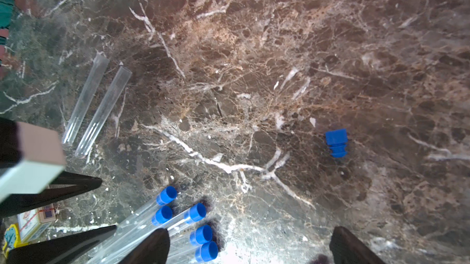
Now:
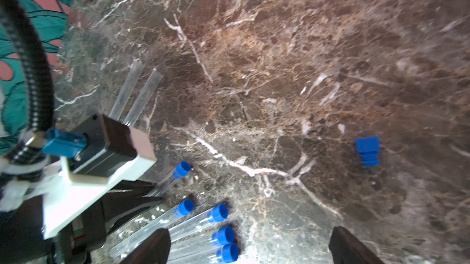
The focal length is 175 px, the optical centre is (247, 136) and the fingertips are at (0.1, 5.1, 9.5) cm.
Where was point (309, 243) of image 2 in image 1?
[285, 234]
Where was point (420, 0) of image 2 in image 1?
out of view
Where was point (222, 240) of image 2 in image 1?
[201, 239]
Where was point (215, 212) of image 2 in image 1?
[193, 211]
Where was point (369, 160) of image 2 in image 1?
[338, 152]
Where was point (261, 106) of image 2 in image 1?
[236, 101]
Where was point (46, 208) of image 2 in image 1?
out of view
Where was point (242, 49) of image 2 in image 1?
[215, 42]
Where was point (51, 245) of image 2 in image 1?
out of view
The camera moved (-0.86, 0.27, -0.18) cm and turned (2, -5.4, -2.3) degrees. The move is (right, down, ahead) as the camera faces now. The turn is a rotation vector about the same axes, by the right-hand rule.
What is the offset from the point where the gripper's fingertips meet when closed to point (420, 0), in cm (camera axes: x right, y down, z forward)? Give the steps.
Match in image 1: out of view, so can't triangulate
Depth ≈ 14.5 cm
Right of the camera ≈ 14.4 cm
Down from the camera ≈ -10.6 cm
Offset = (right, down, depth) − fingertips = (14.4, -10.6, 14.5) − (0.1, 5.1, 9.5) = (14.3, -15.7, 5.0) cm
Would the fingertips close on that exact spot? no
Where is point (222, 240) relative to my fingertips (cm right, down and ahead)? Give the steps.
Match in image 1: (201, 239)
Lens distortion: small
Corrected for the turn = (201, 239) rotated by (-2, 5.4, 2.3) degrees = (213, 243)
Shift in x = 213 − 222 = -9 px, too small to triangulate
Depth ≈ 17.4 cm
Right of the camera ≈ -2.4 cm
Down from the camera ≈ 9.6 cm
Offset = (right, down, depth) − fingertips = (-2.4, 9.6, 17.4) − (0.1, 5.1, 9.5) = (-2.5, 4.5, 7.9) cm
Would the fingertips close on that exact spot? no
